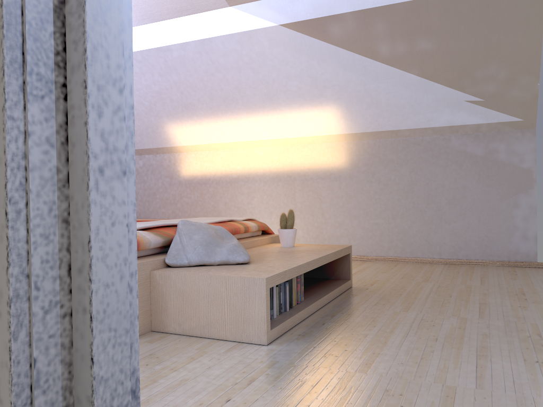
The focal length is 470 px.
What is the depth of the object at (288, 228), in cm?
344.4
